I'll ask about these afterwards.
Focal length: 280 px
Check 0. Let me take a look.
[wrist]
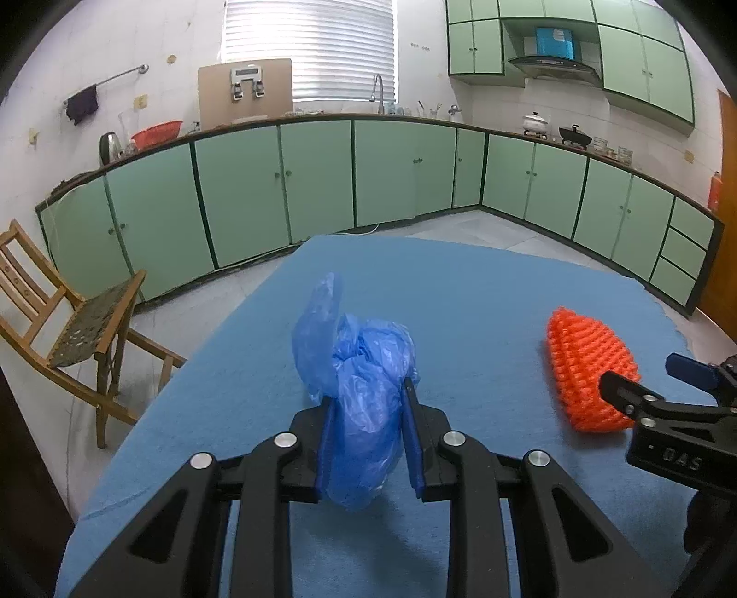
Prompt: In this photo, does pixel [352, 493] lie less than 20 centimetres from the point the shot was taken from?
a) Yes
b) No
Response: a

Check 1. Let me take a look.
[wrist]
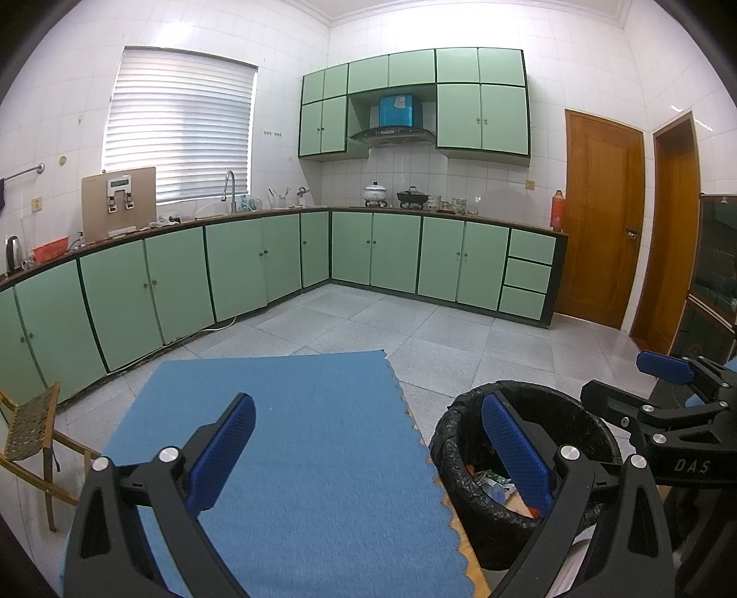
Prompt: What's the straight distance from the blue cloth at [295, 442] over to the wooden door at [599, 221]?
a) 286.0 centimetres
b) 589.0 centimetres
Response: a

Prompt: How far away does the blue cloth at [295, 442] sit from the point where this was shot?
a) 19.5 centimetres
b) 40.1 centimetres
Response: b

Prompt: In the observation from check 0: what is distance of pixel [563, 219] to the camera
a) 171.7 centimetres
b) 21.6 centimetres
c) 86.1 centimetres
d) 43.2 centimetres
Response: a

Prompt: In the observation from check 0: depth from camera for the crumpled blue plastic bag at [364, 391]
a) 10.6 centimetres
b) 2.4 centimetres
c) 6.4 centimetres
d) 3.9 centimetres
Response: a

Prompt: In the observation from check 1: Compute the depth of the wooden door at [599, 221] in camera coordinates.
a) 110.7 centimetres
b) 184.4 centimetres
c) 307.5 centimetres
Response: b

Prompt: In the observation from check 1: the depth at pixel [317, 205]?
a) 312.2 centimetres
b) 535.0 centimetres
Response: a

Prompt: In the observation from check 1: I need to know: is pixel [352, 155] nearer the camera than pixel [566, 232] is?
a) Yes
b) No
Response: b

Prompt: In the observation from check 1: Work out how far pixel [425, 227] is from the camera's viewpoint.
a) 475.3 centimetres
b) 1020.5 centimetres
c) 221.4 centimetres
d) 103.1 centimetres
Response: c

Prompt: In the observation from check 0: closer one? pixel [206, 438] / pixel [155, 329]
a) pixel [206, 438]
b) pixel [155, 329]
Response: a

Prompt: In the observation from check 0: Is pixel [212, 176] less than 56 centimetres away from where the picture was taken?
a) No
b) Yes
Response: a

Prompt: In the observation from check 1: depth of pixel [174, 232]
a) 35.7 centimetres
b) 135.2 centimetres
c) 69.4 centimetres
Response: b

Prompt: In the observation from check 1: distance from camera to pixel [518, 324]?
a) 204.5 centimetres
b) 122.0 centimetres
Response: a

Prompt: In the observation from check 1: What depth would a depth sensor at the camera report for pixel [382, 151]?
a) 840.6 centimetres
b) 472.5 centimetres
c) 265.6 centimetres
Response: c

